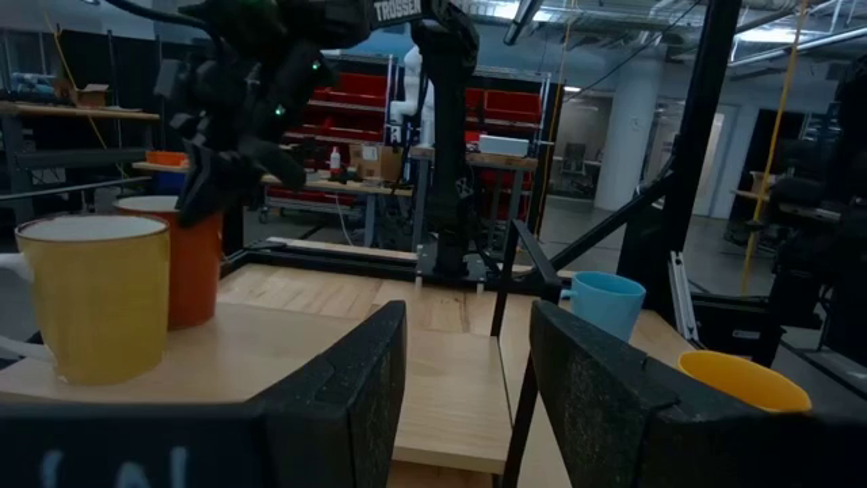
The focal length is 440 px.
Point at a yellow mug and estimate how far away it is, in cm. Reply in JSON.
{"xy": [94, 298], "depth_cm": 31.0}
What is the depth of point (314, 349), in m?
0.428
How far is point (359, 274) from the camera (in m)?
0.792
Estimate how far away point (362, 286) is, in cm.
73.9
